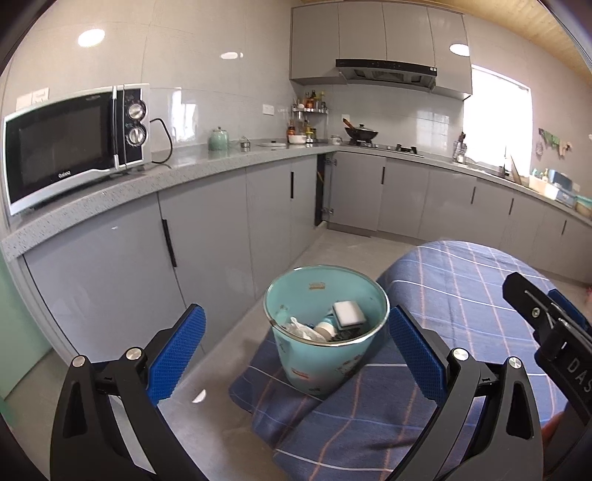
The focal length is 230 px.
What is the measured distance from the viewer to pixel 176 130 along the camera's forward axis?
1038 millimetres

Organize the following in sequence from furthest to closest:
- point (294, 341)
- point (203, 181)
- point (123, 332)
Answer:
point (203, 181), point (123, 332), point (294, 341)

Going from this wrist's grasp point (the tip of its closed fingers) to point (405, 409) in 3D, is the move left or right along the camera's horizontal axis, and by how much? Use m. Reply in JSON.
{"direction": "right", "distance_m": 0.145}

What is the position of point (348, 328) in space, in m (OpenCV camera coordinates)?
(0.106, 0.171, 0.432)

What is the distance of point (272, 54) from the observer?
153.3 cm

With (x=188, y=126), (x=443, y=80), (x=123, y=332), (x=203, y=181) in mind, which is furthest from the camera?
(x=443, y=80)

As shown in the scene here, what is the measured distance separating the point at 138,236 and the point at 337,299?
518mm

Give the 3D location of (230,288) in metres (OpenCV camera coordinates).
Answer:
(-0.272, 0.186, 0.912)

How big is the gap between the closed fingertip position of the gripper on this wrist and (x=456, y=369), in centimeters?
9.4

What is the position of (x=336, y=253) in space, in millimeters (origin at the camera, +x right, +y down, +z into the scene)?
(315, 80, 1768)

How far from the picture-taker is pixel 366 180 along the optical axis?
5.992 ft

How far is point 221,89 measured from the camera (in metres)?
1.22

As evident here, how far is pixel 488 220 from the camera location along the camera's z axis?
1.46 meters

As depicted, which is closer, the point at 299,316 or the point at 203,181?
the point at 299,316

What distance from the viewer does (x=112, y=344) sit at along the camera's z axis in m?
0.42

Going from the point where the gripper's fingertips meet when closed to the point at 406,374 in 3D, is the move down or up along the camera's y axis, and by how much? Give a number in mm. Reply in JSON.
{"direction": "down", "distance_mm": 150}

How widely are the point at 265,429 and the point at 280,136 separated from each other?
7.252 feet

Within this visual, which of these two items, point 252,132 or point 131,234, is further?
point 252,132

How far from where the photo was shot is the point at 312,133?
87.75 inches

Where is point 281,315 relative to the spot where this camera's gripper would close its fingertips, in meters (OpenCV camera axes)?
(-0.031, 0.121, 0.347)

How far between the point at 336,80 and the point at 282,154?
1.57m

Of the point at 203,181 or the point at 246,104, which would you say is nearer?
the point at 203,181

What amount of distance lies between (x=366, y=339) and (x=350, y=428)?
0.14 m

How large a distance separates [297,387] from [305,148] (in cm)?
118.9

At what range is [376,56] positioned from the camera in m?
1.47

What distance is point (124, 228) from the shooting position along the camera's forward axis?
17.18 inches

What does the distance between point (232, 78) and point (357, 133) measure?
3.842 feet
